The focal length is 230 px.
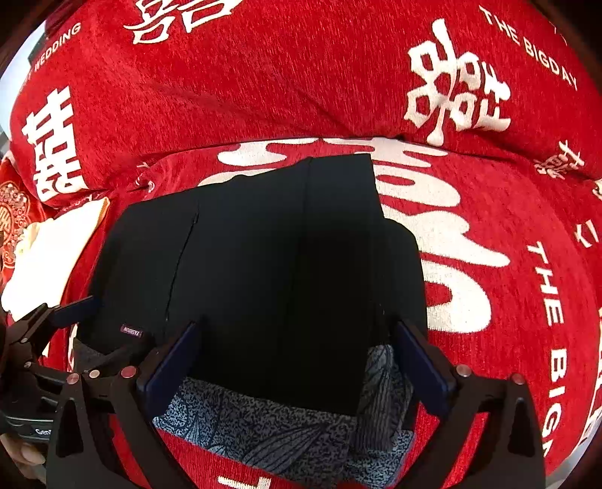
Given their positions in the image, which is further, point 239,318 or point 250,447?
point 239,318

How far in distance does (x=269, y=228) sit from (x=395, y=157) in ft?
0.75

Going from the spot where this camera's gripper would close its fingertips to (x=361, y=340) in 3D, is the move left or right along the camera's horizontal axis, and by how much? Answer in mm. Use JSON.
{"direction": "right", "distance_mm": 27}

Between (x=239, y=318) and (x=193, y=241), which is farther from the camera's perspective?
(x=193, y=241)

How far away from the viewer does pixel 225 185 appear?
168mm

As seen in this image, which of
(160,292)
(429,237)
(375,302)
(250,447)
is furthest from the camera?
(429,237)

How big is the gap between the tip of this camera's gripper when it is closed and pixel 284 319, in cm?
2.5

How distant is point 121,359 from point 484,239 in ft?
0.99

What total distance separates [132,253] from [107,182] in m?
0.39

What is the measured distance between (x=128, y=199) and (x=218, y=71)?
0.32 m

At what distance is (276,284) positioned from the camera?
11.7cm

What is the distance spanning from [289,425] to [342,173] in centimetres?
14.2

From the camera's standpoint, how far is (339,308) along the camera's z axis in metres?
0.10

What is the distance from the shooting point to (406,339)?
87 millimetres

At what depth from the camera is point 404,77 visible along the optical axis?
20.3cm

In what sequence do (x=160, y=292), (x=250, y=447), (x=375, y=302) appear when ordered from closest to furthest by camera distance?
(x=250, y=447)
(x=375, y=302)
(x=160, y=292)

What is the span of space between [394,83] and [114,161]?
506mm

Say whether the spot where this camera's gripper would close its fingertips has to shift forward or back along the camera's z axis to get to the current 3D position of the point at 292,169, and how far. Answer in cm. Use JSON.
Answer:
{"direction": "forward", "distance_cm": 2.6}

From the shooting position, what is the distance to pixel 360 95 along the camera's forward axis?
23.6 centimetres

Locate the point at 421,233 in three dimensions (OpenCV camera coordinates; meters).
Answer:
(0.113, -0.020, 0.189)

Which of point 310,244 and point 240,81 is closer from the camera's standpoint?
point 310,244

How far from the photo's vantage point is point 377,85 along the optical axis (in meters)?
0.22

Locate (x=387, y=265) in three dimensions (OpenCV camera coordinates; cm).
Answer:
(5.1, 0.5, 12.3)

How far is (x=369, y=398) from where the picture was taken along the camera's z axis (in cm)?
7.7

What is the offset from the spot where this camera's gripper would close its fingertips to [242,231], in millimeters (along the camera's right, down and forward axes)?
(-34, -52, 11)

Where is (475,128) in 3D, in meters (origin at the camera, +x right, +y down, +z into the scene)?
(0.258, -0.184, 0.220)

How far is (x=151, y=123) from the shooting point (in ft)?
0.93
